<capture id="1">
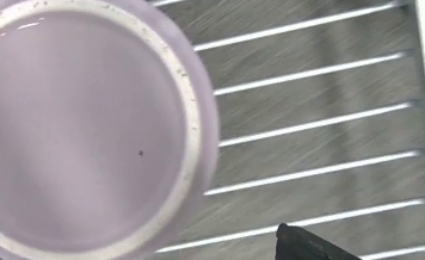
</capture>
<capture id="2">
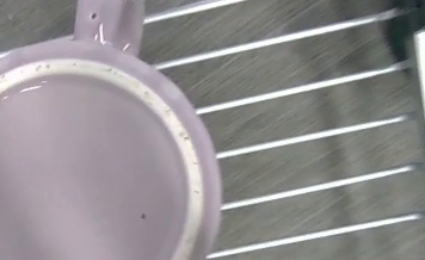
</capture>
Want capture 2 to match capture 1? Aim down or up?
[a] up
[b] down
b
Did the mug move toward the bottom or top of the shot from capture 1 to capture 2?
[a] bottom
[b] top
a
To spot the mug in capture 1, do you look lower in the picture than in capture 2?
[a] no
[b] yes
a
